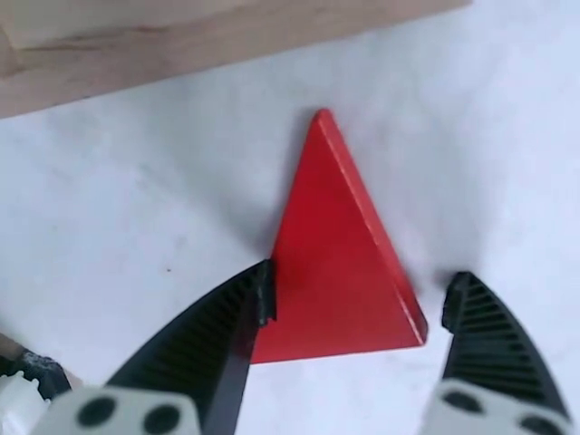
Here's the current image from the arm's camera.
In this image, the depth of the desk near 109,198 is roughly 13.0 cm.
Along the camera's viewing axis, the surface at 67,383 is 18.5 cm out.
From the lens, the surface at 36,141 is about 12.5 cm away.
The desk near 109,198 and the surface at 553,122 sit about 12.4 cm from each other.
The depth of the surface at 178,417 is 7.2 cm.
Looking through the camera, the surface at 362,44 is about 9.2 cm away.
